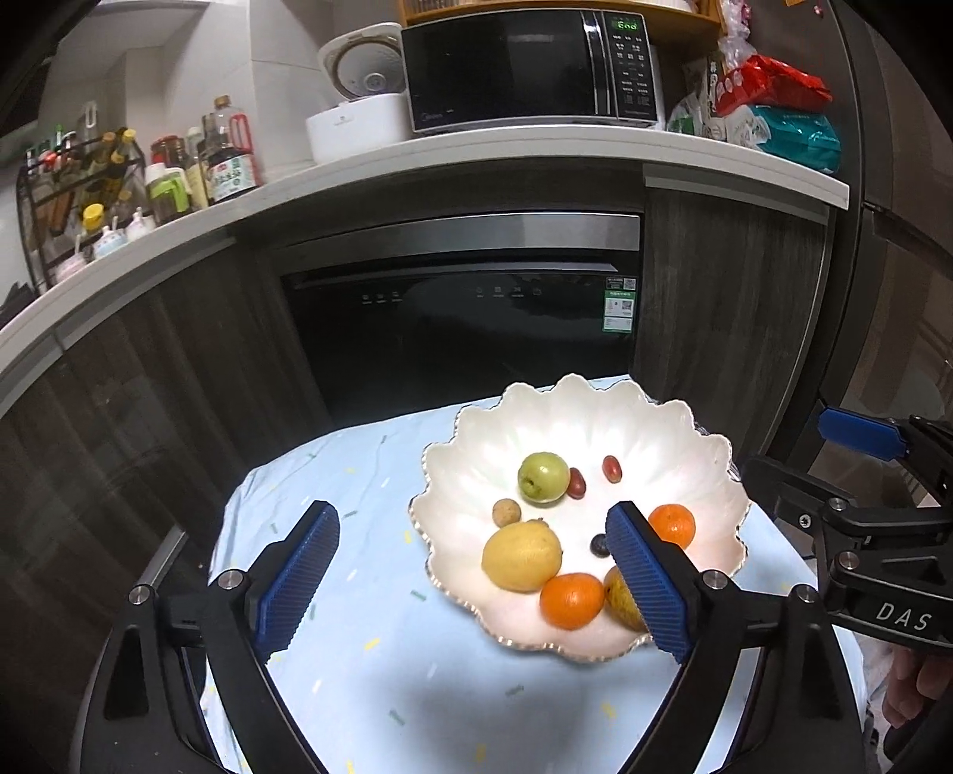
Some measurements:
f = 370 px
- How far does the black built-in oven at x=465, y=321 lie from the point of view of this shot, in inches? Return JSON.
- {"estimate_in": 21.6}
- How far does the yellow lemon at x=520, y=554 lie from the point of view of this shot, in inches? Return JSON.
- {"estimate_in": 9.6}
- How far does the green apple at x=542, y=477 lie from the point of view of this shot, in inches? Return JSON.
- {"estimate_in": 12.3}
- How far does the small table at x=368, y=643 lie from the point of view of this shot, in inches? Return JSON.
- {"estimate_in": 9.5}
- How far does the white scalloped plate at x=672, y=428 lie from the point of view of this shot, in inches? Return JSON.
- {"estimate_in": 12.9}
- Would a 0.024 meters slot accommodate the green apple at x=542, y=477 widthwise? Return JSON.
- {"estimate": false}
